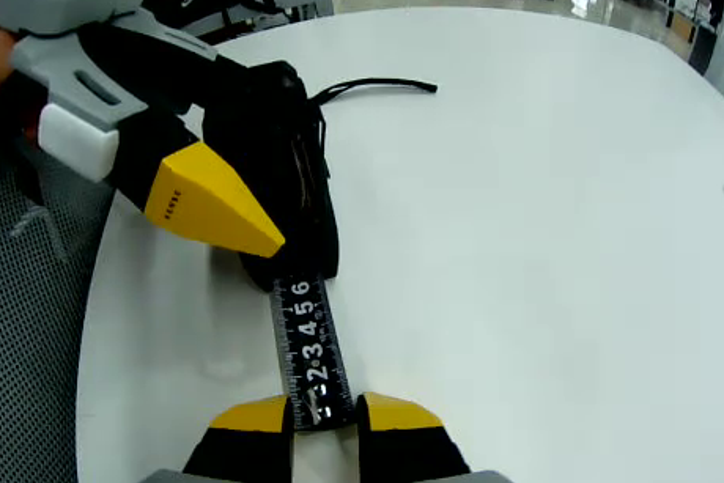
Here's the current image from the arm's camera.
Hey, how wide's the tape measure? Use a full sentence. The width of the tape measure is 23 mm.
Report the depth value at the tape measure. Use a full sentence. The depth of the tape measure is 120 mm.
